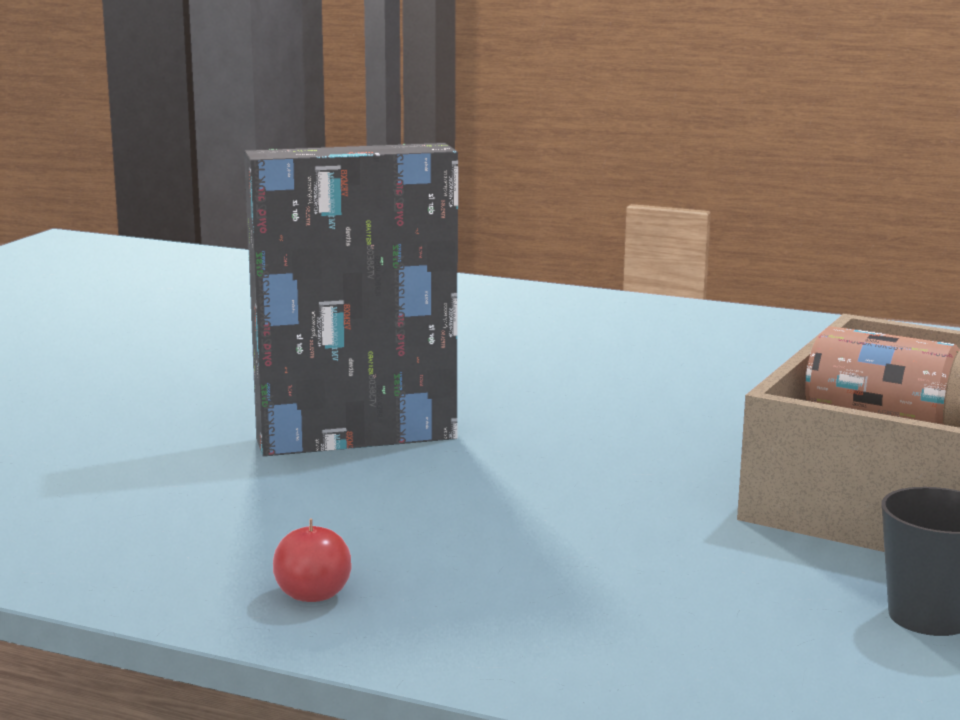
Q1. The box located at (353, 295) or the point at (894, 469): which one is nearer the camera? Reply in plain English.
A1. That's the point at (894, 469).

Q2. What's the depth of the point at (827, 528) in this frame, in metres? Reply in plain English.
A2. Close to 1.3 metres.

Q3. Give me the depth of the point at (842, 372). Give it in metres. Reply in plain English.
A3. 1.4 metres, roughly.

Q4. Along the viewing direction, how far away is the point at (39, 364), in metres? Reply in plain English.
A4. It's 1.8 metres away.

